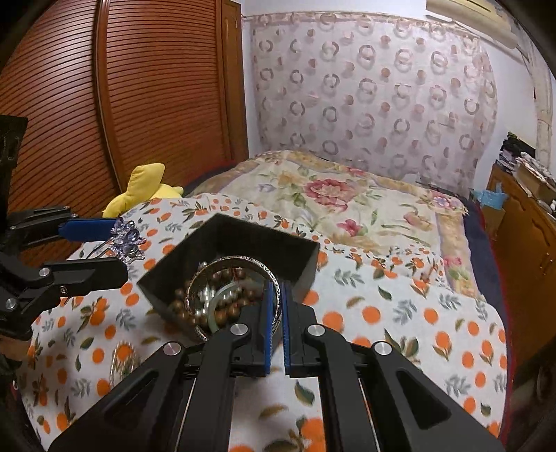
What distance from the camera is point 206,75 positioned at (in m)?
0.869

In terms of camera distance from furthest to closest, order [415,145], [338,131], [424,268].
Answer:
1. [338,131]
2. [415,145]
3. [424,268]

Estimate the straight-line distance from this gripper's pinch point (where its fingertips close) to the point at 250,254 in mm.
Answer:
123

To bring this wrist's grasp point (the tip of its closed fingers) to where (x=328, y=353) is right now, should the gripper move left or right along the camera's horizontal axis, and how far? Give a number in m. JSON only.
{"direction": "right", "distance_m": 0.017}

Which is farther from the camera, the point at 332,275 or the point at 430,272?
the point at 430,272

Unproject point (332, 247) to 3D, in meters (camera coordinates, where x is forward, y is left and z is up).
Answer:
(0.663, -0.176, -0.041)

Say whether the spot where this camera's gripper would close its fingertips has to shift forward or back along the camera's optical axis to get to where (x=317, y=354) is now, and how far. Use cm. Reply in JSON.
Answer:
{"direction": "back", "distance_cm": 5.9}

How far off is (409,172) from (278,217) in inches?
62.99

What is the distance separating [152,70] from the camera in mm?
598

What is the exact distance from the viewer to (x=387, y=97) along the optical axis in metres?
1.338

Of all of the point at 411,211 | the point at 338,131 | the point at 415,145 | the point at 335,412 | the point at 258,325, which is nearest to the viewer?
the point at 335,412

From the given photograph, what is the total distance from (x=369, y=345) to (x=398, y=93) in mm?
1914

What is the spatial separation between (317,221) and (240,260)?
687mm

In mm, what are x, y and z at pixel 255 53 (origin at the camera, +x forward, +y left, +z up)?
(1554, 211, 1801)

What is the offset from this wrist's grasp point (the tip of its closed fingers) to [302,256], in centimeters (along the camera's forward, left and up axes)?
(8.2, -2.5, 1.5)

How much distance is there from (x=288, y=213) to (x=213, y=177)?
0.465 m

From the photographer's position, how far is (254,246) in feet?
0.785

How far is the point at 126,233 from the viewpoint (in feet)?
0.404

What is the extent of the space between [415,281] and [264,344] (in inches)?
9.13

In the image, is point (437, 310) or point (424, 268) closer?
point (437, 310)

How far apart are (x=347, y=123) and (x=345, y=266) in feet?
5.965

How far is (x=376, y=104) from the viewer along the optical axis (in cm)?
142.8

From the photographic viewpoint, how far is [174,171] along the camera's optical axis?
3.075 feet

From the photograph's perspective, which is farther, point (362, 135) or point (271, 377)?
point (362, 135)

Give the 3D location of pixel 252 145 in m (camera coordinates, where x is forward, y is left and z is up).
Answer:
(2.168, 0.263, 0.963)

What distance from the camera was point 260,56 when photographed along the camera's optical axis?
1.560 m

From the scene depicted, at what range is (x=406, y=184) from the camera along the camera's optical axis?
1.065m
